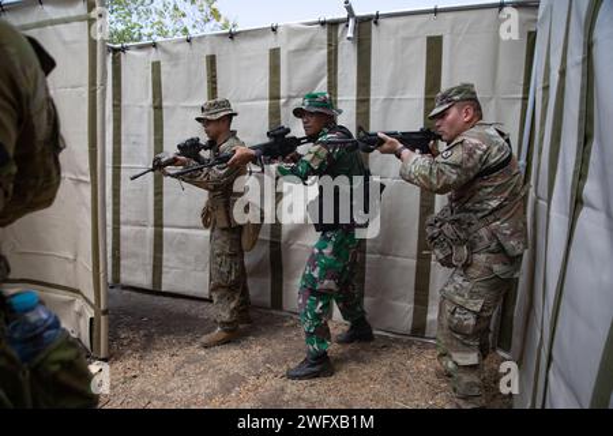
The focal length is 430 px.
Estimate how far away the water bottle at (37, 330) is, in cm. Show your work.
Edge pixels: (30, 290), (30, 362)
True size ≈ 19.0 cm
Size in pixels = 362 − 290 = 72 px
Distance from the camera = focal length × true size / size in pixels = 430 × 19.0 / 72 = 113.5 cm
